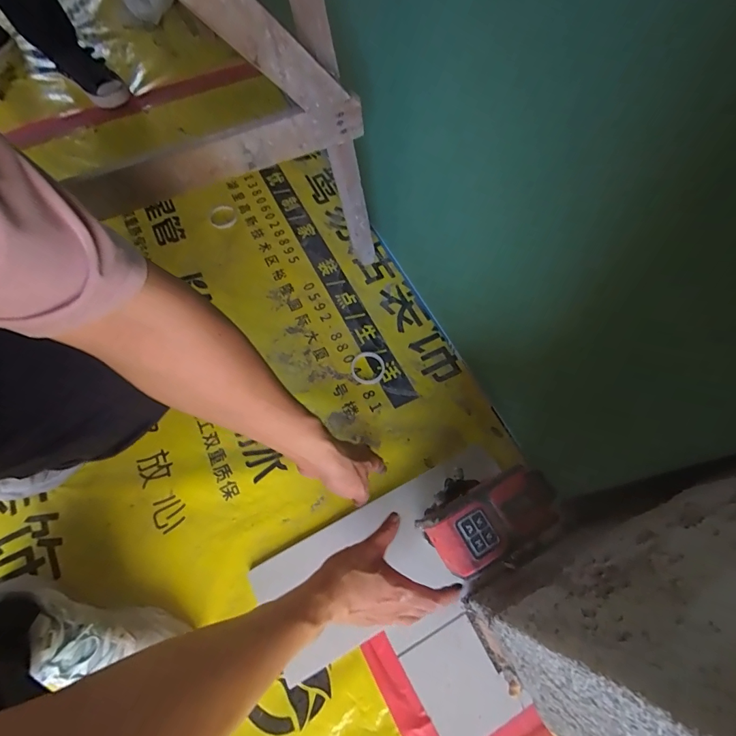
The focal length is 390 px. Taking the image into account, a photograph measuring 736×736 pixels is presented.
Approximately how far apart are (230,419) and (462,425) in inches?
15.72

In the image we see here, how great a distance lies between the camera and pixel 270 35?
1.413 ft

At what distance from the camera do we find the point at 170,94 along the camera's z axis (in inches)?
37.49

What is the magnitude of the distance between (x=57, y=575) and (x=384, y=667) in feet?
1.54

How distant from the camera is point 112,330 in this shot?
0.29 metres

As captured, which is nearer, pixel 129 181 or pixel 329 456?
pixel 329 456

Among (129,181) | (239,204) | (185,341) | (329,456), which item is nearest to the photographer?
(185,341)

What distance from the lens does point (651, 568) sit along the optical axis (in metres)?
0.27

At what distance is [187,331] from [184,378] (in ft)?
0.14

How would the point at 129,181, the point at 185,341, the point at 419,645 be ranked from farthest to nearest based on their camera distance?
the point at 419,645 → the point at 129,181 → the point at 185,341

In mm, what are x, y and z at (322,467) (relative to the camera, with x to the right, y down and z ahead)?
(-50, 108, 431)

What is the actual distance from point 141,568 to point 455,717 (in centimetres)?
46.6

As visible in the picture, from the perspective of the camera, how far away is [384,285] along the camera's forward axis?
2.477 ft

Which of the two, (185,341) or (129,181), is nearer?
(185,341)

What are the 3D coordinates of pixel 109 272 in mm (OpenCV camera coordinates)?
(-169, -62, 258)

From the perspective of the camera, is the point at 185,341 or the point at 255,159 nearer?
the point at 185,341

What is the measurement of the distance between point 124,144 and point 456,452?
39.73 inches

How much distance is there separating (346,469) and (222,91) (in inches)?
38.34

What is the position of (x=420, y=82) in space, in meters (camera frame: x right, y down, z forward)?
(0.062, -0.336, 0.464)

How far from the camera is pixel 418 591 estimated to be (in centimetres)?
41.8

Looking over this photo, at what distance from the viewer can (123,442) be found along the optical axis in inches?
16.26

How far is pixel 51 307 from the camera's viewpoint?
247mm

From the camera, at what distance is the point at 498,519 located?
1.251 ft
